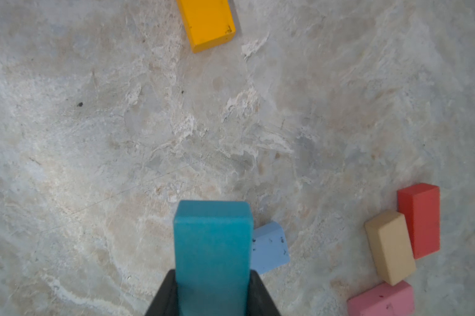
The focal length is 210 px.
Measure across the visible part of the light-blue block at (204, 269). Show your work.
True size: about 2.9 cm
Endpoints: (176, 269), (249, 271)
Apparent size = sqrt((249 - 176)^2 + (271 - 269)^2) = 73 px
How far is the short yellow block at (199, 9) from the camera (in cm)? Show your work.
True size: about 3.0 cm
Endpoints: (181, 15), (227, 1)
Apparent size = sqrt((227 - 181)^2 + (15 - 1)^2) = 48 px
Depth = focal length * true size / apparent size = 210 * 3.0 / 48 = 13.1 cm
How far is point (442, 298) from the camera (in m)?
0.234
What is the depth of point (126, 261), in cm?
15.7
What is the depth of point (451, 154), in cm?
20.6
